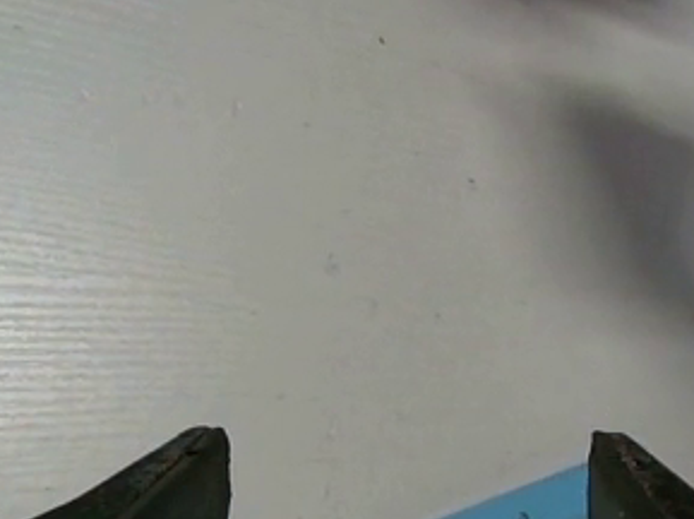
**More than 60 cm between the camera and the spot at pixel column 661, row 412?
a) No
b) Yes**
a

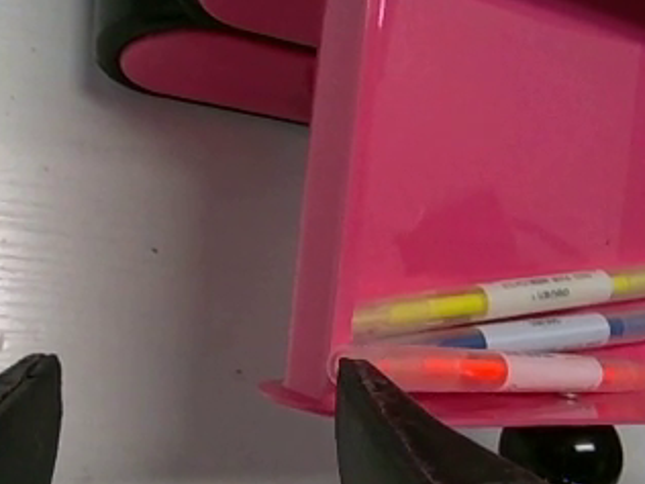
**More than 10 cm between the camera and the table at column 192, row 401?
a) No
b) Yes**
b

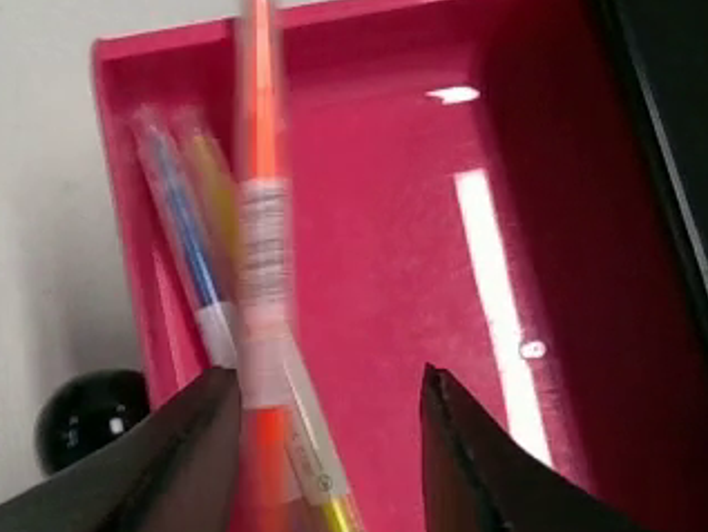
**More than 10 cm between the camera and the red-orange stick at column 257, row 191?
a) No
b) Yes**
b

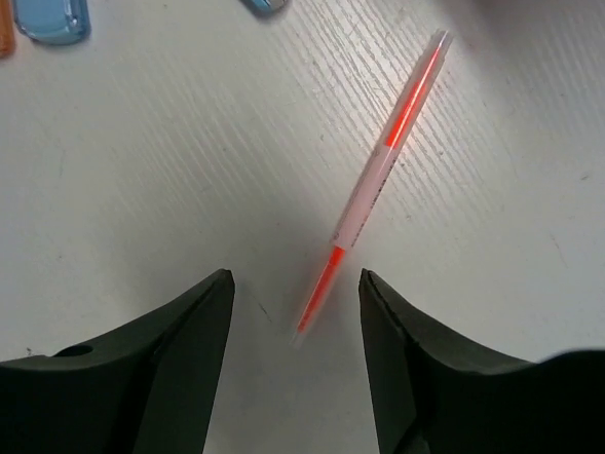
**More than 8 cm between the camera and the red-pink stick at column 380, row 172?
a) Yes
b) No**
a

